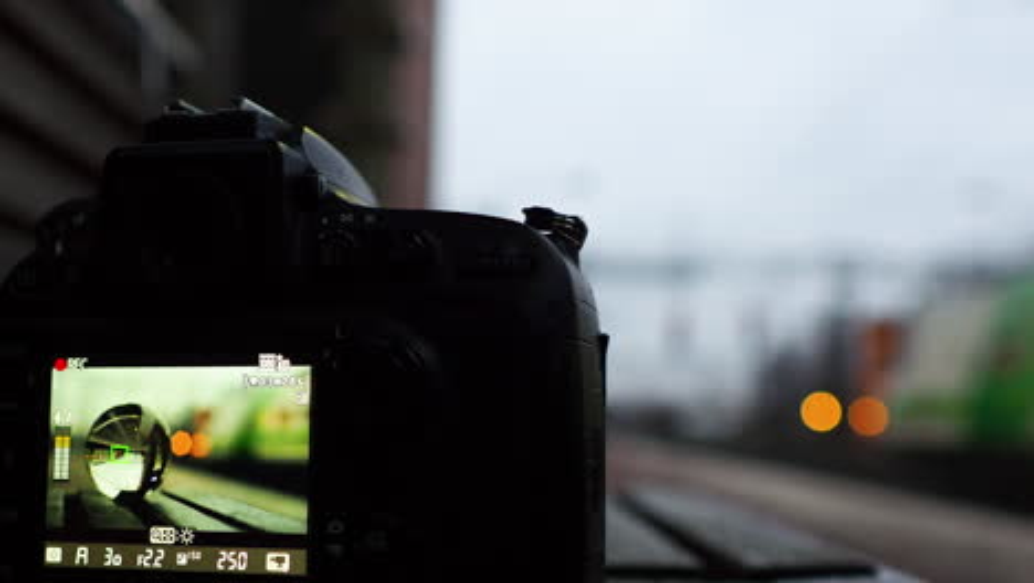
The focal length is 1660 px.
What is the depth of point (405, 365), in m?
0.398
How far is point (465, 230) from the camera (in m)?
0.412
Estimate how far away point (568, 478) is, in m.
0.398
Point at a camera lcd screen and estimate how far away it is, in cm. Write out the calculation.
Location: (180, 467)
Edge pixels: (47, 464), (308, 467)
Size in the image = √((308 − 47)² + (467 − 464)²) = 261 px
Actual size ≈ 6.4 cm
Depth = focal length × actual size ÷ size in the image = 1660 × 6.4 ÷ 261 = 40.7 cm
